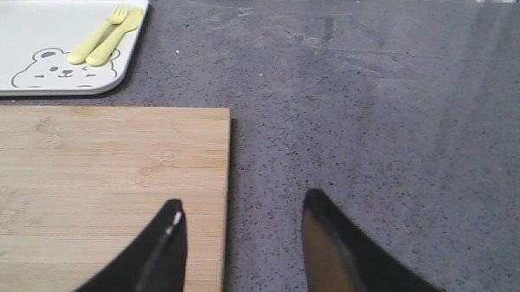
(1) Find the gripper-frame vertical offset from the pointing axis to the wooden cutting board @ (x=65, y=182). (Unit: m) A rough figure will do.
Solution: down: 0.10m
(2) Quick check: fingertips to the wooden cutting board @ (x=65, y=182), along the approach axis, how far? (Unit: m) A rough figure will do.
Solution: ~0.20m
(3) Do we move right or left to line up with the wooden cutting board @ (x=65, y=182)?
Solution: left
